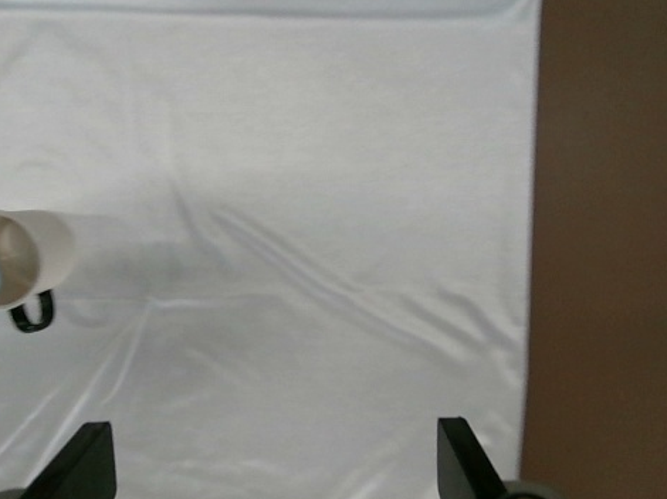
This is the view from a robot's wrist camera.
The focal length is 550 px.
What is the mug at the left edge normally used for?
Drinking hot drinks

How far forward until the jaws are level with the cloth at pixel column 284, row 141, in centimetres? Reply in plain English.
37.5 centimetres forward.

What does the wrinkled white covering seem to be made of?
Smooth, thin fabric

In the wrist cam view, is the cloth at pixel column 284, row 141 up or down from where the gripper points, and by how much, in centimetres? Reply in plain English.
Nudge it 10.0 centimetres up.

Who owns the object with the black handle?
I can't tell from the photo who owns it.

